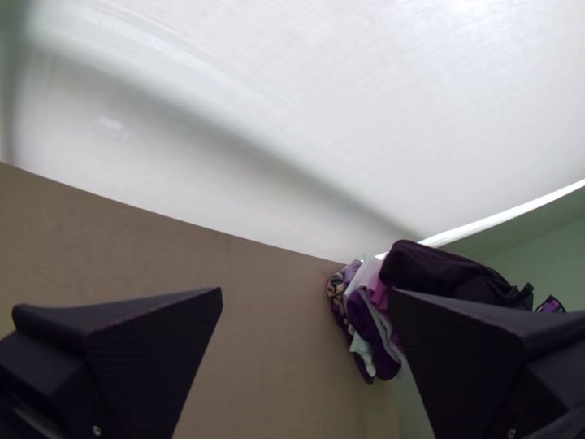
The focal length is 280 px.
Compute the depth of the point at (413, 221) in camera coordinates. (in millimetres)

845 millimetres

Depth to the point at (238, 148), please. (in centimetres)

45.6 centimetres

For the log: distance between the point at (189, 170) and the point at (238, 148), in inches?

4.2 inches

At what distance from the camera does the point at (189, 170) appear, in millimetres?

486 millimetres

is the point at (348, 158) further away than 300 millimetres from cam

yes

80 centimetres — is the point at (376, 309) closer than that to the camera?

yes

